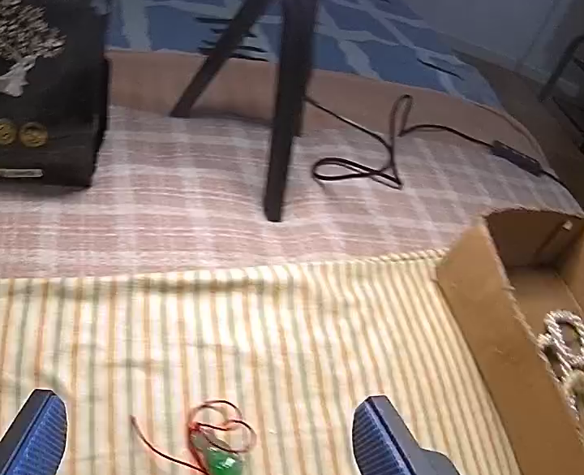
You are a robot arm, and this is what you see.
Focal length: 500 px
i need the depth for the spot at pixel (96, 376)
Reply in plain English.
=> Approximately 0.22 m.
Less than 0.3 m from the camera: is that where the spot at pixel (489, 116) is?
=> No.
So how far away from us is the spot at pixel (339, 352) in this picture? Reply in plain English.
=> The spot at pixel (339, 352) sits about 0.28 m away.
Would you say the spot at pixel (367, 125) or the spot at pixel (3, 136) is farther from the camera? Reply in plain English.
=> The spot at pixel (367, 125) is deeper.
what depth is the spot at pixel (403, 414) at
Reply in plain English.
=> 0.27 m.
